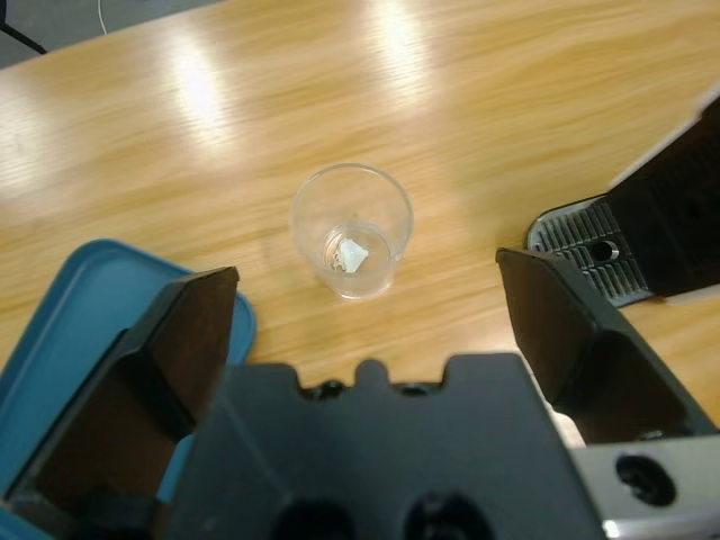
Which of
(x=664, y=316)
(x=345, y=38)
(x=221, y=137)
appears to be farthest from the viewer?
(x=345, y=38)

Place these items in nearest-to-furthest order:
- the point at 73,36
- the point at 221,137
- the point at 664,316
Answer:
the point at 664,316
the point at 221,137
the point at 73,36

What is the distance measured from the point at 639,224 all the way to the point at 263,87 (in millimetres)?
334

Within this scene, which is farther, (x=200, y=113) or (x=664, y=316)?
(x=200, y=113)

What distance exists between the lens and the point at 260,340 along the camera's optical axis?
0.261m

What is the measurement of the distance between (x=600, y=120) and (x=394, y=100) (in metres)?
0.189

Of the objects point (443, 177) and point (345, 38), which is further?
point (345, 38)

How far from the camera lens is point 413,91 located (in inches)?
12.27

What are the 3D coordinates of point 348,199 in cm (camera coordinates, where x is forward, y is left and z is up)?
(24.1, 1.4, 6.6)

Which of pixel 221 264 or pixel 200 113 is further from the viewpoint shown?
pixel 200 113

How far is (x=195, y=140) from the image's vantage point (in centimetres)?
30.3

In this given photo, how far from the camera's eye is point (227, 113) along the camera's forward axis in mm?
309

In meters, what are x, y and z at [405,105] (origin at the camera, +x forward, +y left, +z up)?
(0.309, -0.035, 0.172)

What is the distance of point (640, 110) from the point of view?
30.3cm

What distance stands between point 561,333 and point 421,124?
0.273 metres

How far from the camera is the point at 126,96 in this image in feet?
1.033

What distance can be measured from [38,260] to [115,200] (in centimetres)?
8.0

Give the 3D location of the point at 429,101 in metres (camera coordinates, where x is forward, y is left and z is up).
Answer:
(0.309, -0.057, 0.176)

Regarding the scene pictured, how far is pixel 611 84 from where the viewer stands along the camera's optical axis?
1.018ft

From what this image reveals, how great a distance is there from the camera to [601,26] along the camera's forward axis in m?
0.327

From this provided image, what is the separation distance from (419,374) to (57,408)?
278mm

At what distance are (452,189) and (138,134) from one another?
290 millimetres

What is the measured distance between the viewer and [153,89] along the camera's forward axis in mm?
316
